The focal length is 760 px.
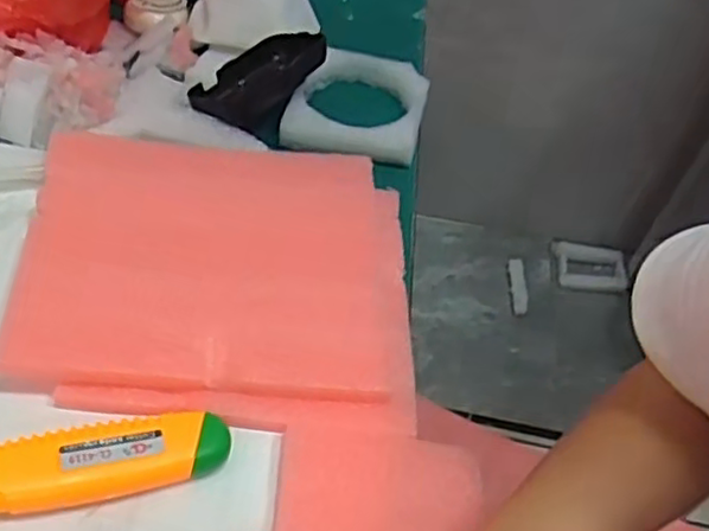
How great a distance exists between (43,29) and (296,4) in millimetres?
190

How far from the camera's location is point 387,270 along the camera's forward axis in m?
0.442

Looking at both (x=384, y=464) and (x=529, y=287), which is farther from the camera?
(x=529, y=287)

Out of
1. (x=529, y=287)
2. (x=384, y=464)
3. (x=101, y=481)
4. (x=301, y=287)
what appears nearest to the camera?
(x=101, y=481)

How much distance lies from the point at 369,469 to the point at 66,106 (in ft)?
0.990

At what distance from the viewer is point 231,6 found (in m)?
0.559

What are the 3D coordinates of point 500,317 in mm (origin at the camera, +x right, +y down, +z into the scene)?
(256, 95, 1446)

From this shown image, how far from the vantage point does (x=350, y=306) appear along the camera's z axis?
0.413 metres

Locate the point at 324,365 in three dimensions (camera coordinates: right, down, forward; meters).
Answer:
(-0.016, 0.050, 0.376)

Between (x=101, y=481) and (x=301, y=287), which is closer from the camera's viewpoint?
(x=101, y=481)

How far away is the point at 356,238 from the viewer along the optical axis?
0.448 metres

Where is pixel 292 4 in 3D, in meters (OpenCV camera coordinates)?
(-0.048, -0.195, 0.572)

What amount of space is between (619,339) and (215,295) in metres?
1.180

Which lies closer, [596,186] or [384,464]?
[384,464]

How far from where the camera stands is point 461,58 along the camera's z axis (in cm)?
134.2

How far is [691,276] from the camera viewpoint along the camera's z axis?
0.321m

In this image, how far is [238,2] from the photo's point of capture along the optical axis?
0.561 meters

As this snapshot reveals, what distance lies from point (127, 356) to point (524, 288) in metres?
1.201

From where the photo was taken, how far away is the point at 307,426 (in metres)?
0.367

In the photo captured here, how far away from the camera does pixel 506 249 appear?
1.559m

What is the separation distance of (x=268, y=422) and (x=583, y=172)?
1.224m

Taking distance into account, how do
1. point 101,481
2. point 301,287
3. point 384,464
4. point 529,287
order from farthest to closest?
point 529,287, point 301,287, point 384,464, point 101,481
